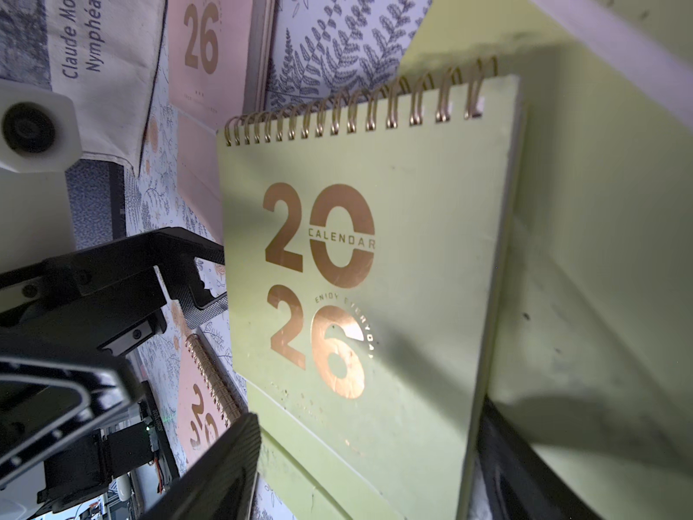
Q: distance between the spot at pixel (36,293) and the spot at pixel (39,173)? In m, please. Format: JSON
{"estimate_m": 0.052}
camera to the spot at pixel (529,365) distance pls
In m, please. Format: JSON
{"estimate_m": 0.081}
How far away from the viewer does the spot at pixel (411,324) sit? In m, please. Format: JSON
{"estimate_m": 0.091}
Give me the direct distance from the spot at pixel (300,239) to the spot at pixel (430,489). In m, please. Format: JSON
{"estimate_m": 0.097}
